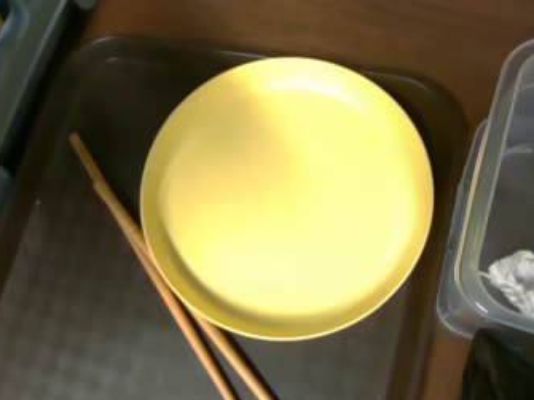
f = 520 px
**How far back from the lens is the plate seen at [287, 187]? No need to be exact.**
35 cm

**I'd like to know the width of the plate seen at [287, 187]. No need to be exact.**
19 cm

